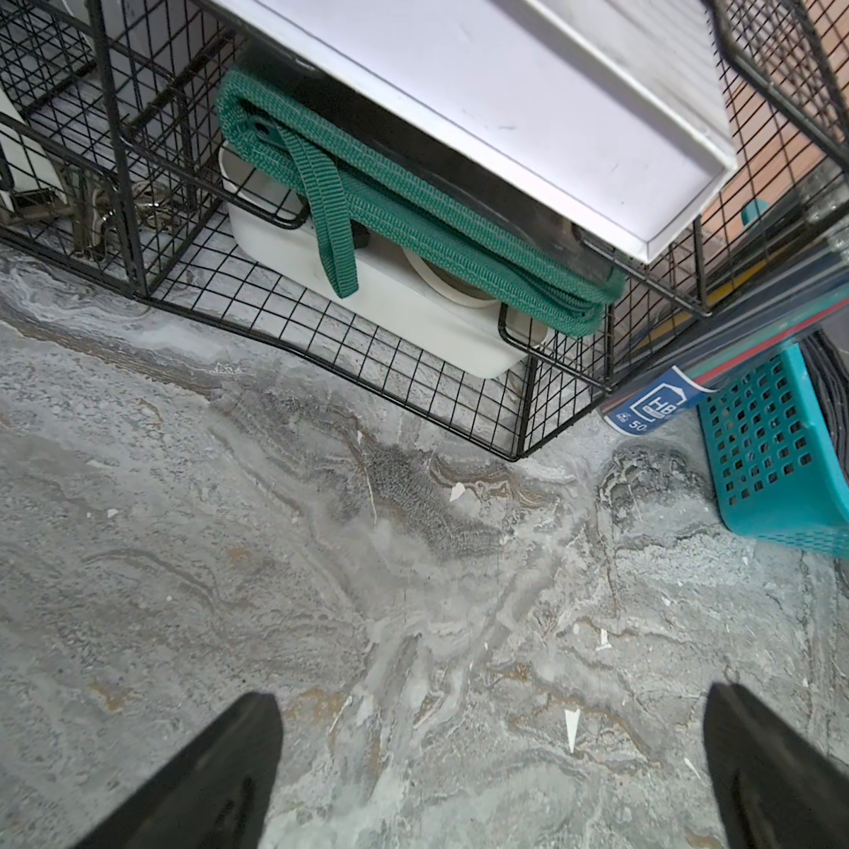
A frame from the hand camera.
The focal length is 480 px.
**Question:** Gripper aimed at the cloth at [356, 181], within 4 cm?
[A] Yes [B] No
**Answer:** [B]

**Question:** left or right of the gripper, the teal basket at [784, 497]?
[A] right [B] left
**Answer:** [A]

**Question:** tcp to the cloth at [356, 181] along the approach axis, how far
[A] 6.8 cm [B] 14.5 cm [C] 30.9 cm [D] 3.2 cm
**Answer:** [B]

